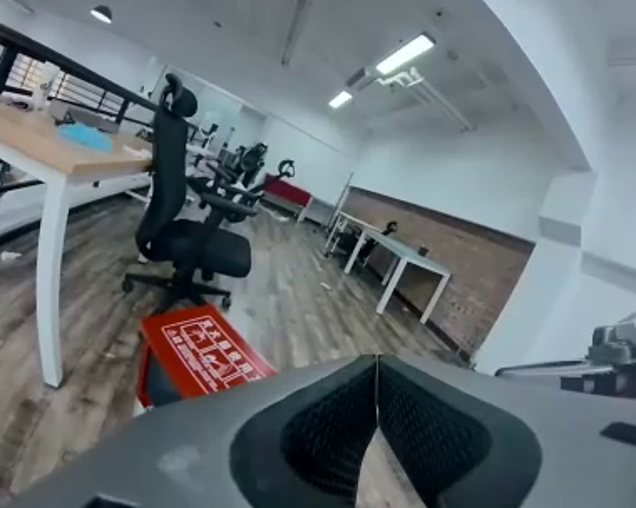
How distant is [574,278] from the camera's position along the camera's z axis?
1.422m

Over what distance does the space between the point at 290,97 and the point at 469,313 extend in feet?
19.748

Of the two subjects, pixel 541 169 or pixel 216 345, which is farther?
pixel 541 169

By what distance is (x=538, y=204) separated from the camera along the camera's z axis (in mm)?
1906

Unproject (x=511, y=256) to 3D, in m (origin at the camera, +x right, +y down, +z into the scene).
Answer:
(1.956, 0.056, 2.125)

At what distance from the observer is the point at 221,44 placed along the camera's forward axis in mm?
4867

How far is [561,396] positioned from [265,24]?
6173mm

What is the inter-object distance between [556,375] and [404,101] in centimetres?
506.3

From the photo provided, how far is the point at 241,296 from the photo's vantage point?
192.2 centimetres

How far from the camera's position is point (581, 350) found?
1.253 m

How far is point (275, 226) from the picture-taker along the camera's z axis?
460.7 cm

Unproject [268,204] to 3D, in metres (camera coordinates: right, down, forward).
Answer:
(-1.207, -1.176, 6.123)

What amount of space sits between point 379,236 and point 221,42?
5.886 m

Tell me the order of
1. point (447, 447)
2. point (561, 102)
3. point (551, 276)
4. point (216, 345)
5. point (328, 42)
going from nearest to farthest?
point (447, 447) < point (216, 345) < point (561, 102) < point (551, 276) < point (328, 42)

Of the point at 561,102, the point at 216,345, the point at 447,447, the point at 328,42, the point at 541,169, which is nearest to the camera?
the point at 447,447

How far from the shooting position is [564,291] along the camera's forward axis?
1.436 metres

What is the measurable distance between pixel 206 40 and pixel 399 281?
6744mm

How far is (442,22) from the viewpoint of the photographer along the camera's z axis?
6.704 ft

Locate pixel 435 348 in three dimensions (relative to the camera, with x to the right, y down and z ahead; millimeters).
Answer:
(1194, 1018, 2392)

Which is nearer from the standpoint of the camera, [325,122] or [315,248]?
[315,248]

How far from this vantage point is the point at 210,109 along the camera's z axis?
5.662 meters

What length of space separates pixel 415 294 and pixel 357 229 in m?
1.509

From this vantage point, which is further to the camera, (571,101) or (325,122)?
(325,122)
